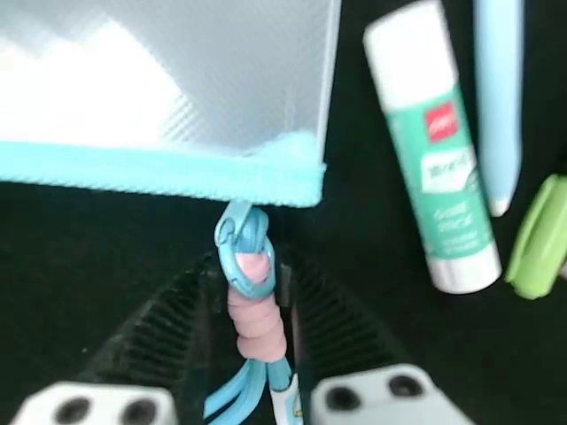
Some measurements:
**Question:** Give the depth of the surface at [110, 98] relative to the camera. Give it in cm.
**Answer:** approximately 12.1 cm

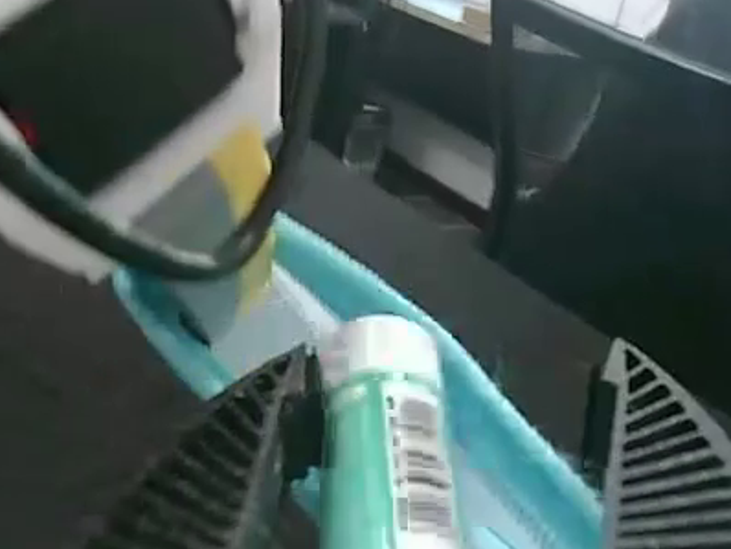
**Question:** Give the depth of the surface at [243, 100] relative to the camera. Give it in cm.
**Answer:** approximately 11.6 cm

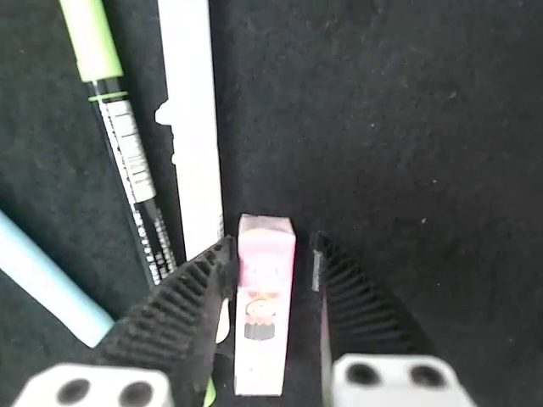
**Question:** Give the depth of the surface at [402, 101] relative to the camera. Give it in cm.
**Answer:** approximately 11.3 cm

